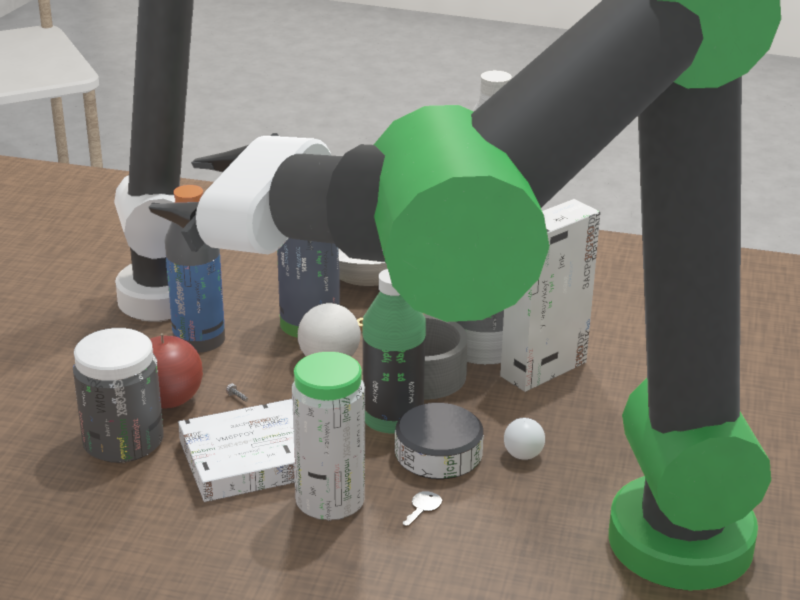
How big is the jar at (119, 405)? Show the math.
Real size: about 12.7 cm
Edge pixels: (110, 329), (126, 461)
Apparent size = sqrt((126 - 110)^2 + (461 - 329)^2) = 133 px
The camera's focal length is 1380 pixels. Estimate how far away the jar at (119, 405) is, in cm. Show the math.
Depth = focal length * real size / apparent size = 1380 * 12.7 / 133 = 131.8 cm
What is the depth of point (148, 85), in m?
1.439
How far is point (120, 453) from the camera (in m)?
1.317
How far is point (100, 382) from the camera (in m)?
1.280
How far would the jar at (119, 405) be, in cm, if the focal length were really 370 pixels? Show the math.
Depth = focal length * real size / apparent size = 370 * 12.7 / 133 = 35.3 cm
